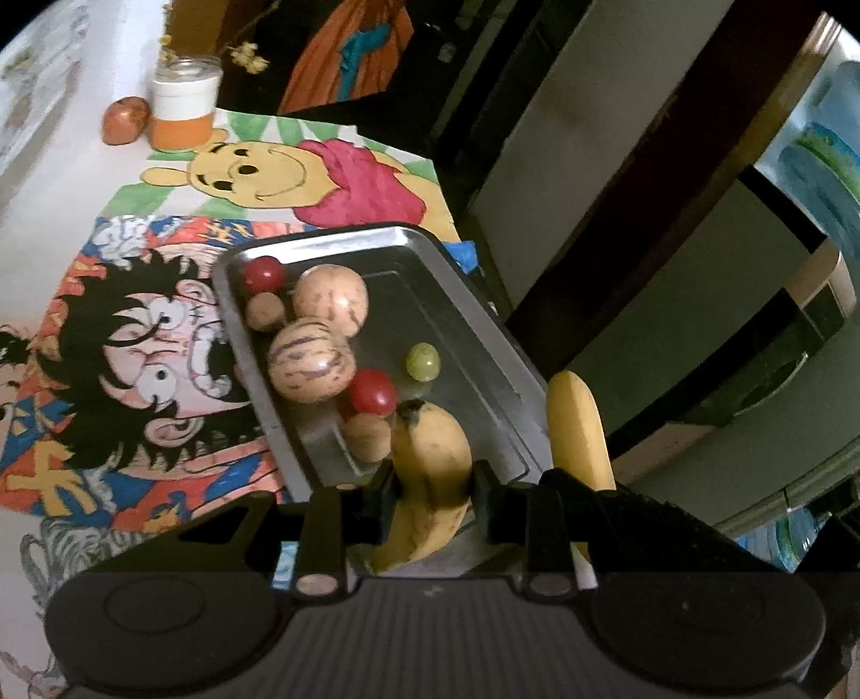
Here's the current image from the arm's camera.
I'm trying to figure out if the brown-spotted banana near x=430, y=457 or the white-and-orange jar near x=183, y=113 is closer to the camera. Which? The brown-spotted banana.
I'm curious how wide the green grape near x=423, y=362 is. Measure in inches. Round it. 1 inch.
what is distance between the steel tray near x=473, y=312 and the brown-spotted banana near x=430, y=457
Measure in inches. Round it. 9 inches.
